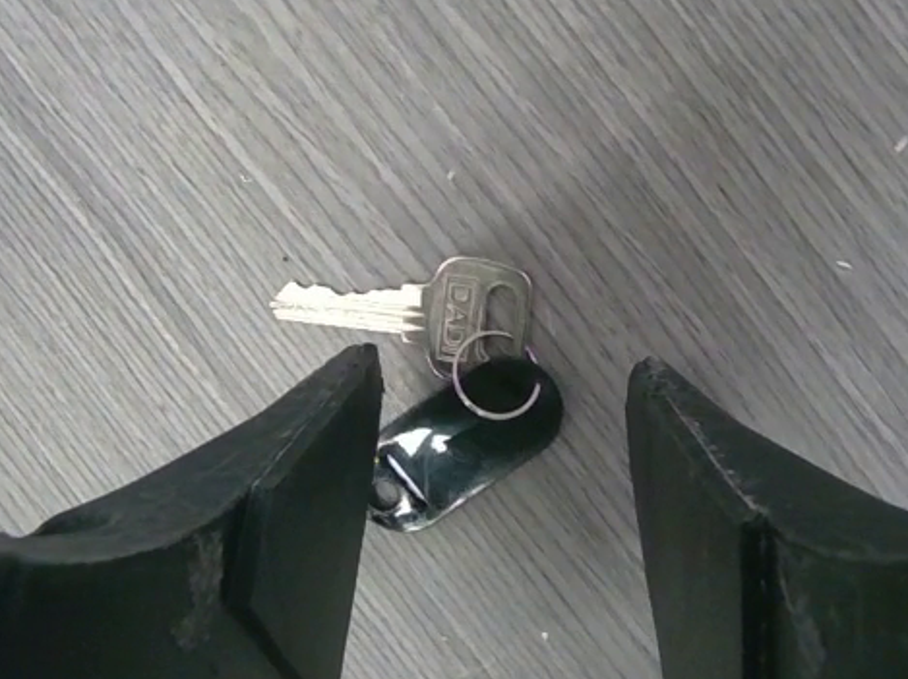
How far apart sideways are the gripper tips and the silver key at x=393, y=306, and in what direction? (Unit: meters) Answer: From here, 0.022 m left.
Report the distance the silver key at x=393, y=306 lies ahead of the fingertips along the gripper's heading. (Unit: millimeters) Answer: 22 mm.
